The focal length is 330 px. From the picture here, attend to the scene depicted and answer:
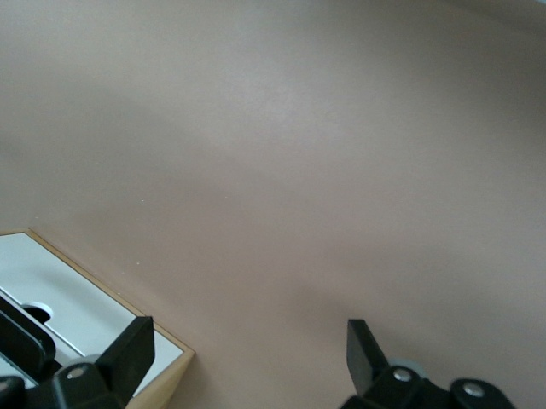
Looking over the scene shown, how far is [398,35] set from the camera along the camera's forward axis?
361mm

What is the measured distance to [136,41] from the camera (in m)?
0.45

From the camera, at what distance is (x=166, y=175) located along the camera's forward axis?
0.45 m

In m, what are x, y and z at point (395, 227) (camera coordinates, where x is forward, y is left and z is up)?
(0.376, -0.137, -0.024)

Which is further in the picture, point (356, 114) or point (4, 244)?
point (4, 244)

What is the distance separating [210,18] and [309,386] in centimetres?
48.7

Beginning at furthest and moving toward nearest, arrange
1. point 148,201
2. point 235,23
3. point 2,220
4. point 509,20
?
point 2,220
point 148,201
point 235,23
point 509,20

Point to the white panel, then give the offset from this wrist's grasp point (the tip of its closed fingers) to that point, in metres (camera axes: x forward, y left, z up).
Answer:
(77,311), offset (0.263, 0.248, -0.078)

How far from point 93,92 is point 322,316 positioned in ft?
1.47

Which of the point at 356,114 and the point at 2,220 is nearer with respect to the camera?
the point at 356,114

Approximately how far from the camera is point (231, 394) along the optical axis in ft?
1.47

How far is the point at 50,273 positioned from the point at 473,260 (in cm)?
54.6

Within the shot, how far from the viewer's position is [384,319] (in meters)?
0.39

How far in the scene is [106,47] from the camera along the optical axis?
1.523ft

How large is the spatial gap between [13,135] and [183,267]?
35.9cm

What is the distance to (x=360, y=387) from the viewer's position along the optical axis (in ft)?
0.40

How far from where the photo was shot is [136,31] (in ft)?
1.47

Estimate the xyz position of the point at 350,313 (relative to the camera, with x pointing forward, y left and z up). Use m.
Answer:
(0.397, -0.090, -0.131)
